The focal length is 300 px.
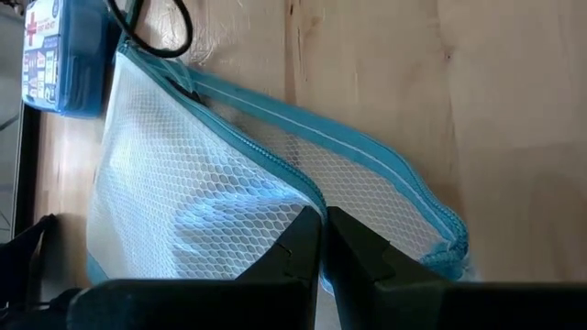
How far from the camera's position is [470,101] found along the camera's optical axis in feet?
0.451

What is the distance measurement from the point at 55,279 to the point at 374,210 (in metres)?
0.448

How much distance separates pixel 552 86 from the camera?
12.1 centimetres

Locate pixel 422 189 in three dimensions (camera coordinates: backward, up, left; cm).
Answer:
(-14.2, -1.1, -6.1)

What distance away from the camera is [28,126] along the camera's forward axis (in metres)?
0.468

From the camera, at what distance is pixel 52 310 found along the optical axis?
289 mm

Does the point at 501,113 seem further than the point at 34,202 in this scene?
No

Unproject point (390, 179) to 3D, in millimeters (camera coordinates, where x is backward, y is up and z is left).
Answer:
(-152, -6, -48)

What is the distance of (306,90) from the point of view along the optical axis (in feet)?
0.623

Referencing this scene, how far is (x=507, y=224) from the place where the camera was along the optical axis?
0.411ft

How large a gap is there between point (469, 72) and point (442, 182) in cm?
5.3

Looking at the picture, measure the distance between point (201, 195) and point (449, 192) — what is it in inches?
5.27

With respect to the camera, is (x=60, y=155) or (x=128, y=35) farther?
(x=60, y=155)

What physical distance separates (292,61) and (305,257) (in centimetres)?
16.1

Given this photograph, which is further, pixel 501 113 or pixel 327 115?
pixel 327 115

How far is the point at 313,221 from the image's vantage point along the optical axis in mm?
89

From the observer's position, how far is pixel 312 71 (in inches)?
7.43

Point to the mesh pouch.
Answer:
(211,192)
